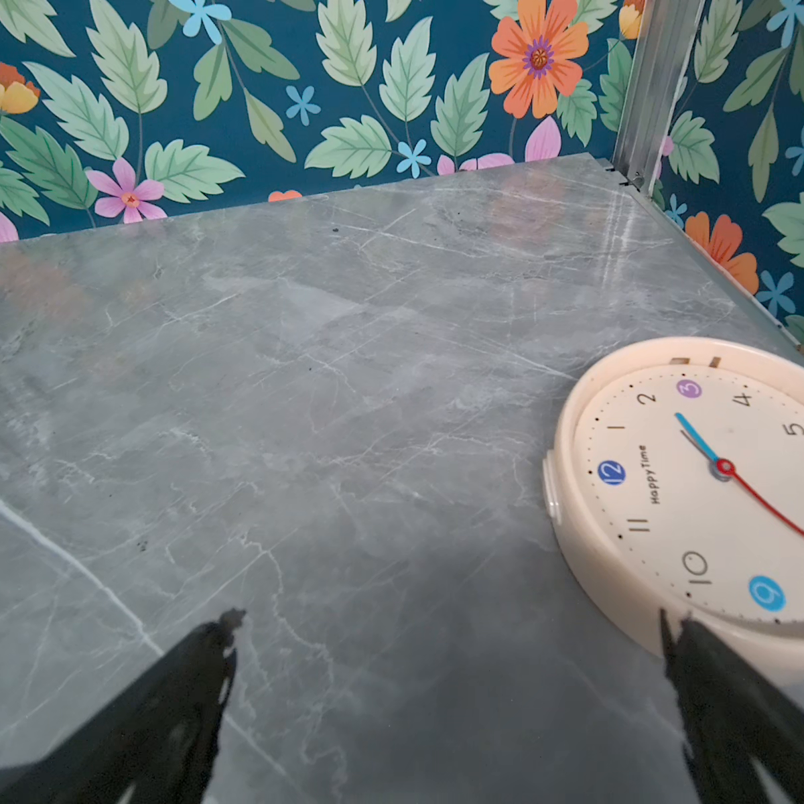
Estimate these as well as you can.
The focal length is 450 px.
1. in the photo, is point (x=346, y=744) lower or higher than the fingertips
lower
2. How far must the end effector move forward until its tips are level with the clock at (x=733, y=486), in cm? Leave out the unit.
7.2
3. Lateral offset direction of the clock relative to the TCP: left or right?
right
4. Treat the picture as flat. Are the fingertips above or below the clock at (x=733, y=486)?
below
